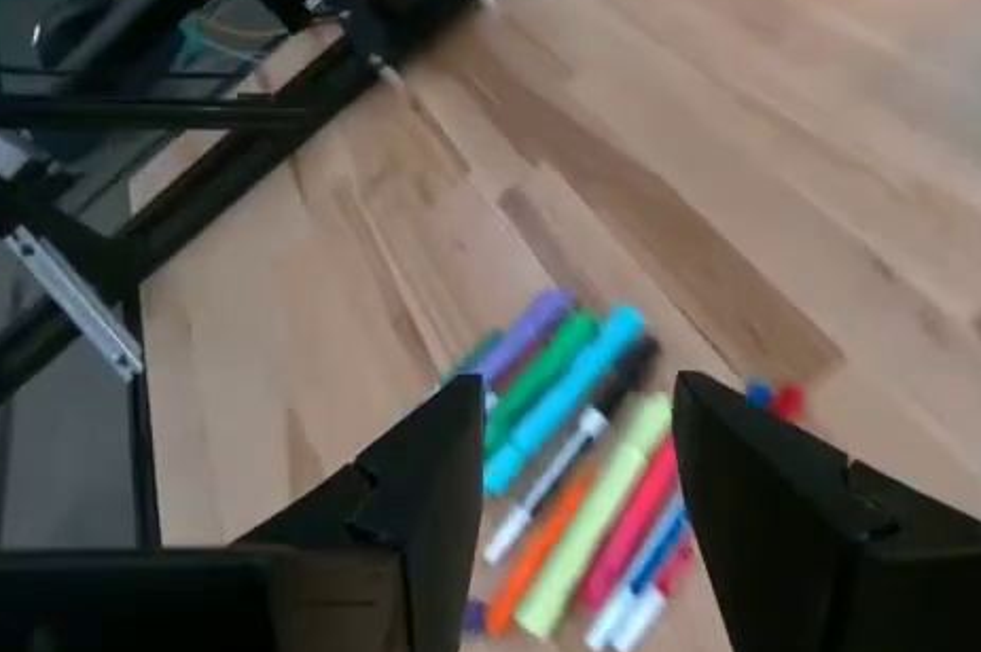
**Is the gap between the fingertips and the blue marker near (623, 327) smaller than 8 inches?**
no

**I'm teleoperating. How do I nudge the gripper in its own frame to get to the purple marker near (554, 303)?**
right 0.4 inches; down 3.7 inches; forward 10.5 inches

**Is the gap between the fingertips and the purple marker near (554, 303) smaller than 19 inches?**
yes

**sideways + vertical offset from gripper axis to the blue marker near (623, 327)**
right 1.8 inches; down 3.6 inches

